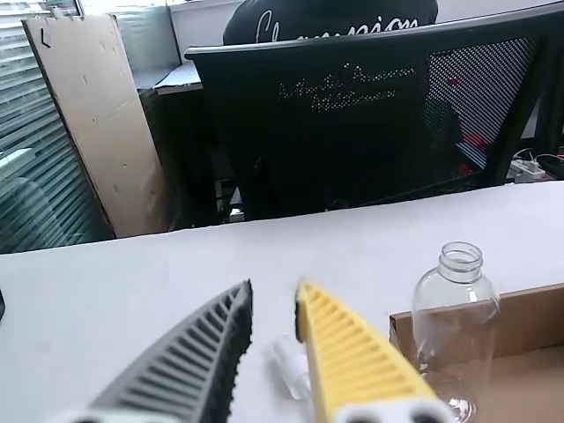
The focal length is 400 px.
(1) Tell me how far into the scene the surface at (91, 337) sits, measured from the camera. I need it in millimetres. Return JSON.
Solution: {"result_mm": 340}
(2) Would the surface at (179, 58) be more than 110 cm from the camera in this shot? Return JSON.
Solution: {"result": true}
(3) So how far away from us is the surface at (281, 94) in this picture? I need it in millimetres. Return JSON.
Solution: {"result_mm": 534}
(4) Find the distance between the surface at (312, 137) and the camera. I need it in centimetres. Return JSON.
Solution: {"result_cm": 58.9}
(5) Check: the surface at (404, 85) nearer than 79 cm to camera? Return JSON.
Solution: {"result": true}
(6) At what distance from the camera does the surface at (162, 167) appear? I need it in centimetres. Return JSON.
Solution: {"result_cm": 155.7}
